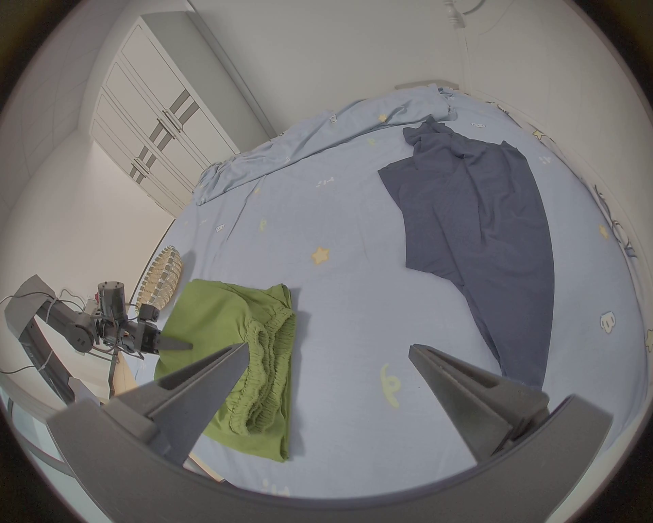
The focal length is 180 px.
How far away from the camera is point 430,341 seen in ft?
0.60

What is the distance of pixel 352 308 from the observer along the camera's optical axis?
0.24 metres

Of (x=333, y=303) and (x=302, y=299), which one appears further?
(x=302, y=299)

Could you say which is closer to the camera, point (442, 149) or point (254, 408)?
point (254, 408)

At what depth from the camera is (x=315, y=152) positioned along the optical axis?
23.02 inches

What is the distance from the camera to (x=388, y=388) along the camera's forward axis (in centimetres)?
17.3

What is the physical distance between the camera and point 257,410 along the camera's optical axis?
0.17 m

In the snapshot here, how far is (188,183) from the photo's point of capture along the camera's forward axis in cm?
138.9

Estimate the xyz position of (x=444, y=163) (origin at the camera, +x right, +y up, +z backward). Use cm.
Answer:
(25.6, 21.3, -30.5)

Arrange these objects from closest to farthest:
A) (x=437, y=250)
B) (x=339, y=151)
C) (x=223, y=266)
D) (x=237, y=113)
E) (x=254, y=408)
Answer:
(x=254, y=408) → (x=437, y=250) → (x=223, y=266) → (x=339, y=151) → (x=237, y=113)

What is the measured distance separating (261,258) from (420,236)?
0.33 metres

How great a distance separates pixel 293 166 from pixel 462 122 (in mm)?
622

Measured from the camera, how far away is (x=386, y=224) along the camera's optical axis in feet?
0.99

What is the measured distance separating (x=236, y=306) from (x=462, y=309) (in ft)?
1.06

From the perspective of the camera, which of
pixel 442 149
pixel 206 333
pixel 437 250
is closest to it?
pixel 437 250

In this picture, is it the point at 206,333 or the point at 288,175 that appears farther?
the point at 288,175

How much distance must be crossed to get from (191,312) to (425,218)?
17.16 inches

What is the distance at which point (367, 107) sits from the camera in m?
0.53

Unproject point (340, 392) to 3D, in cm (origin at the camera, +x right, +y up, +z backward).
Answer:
(1.9, -16.3, -19.0)

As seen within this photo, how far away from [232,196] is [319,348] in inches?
29.02

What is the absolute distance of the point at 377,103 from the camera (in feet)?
1.69

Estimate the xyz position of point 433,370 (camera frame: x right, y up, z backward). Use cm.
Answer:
(4.7, -4.7, -6.2)

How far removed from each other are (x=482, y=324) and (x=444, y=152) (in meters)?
0.37
